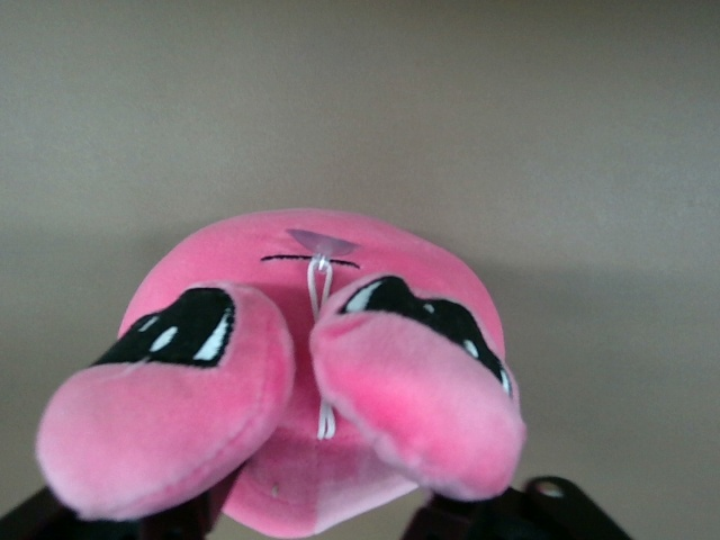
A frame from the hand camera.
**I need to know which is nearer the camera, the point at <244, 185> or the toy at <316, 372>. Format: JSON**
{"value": "toy at <316, 372>"}

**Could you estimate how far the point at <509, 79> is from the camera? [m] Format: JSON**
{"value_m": 0.265}

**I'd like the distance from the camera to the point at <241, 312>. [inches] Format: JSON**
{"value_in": 4.8}

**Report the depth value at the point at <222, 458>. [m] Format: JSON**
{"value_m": 0.103}

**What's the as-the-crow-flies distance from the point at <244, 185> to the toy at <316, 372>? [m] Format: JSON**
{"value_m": 0.185}

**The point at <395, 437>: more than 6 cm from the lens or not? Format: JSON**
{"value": true}

